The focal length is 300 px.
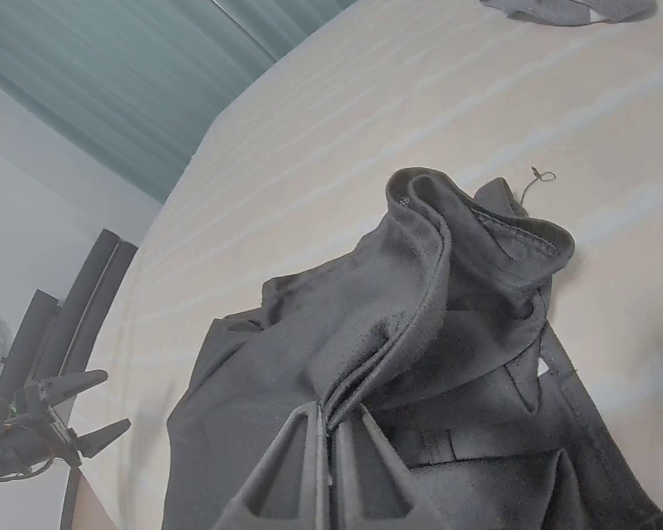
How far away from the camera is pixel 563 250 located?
0.356 feet

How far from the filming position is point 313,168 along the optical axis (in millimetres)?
336

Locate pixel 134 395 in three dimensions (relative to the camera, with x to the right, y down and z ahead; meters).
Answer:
(-0.289, 0.195, 0.370)

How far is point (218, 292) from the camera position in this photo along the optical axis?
34.1 centimetres

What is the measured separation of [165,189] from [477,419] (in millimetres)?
2626

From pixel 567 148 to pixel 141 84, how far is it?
207.1 cm

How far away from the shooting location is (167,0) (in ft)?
3.32

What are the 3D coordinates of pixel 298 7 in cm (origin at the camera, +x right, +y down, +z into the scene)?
(-14.4, -116.2, 107.1)

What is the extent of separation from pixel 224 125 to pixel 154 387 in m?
0.95

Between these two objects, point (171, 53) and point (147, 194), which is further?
point (147, 194)

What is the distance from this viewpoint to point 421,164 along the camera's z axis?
224 millimetres

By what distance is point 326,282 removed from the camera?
208mm

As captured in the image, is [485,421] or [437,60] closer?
[485,421]

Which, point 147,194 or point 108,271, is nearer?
point 108,271

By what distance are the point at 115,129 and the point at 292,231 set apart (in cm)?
224.2

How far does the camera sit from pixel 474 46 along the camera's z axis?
25.2 cm

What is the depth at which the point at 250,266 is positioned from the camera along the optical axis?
319 millimetres

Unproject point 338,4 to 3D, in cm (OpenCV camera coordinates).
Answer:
(4.2, -115.3, 105.5)

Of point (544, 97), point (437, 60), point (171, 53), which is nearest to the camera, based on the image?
point (544, 97)

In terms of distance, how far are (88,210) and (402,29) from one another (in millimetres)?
2438

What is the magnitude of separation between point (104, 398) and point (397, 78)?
0.71 m

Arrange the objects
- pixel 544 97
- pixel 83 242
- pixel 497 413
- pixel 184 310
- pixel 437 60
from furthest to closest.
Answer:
pixel 83 242 → pixel 184 310 → pixel 437 60 → pixel 544 97 → pixel 497 413

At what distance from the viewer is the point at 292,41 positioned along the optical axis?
1215mm
